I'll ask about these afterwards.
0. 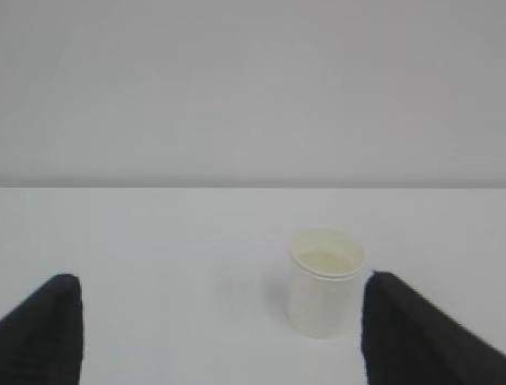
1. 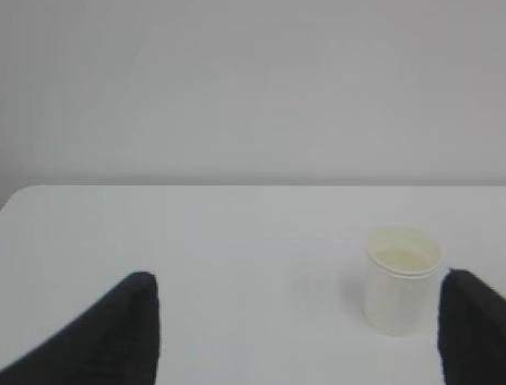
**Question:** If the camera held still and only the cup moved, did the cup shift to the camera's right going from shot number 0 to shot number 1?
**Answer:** yes

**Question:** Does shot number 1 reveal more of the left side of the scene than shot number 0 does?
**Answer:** yes

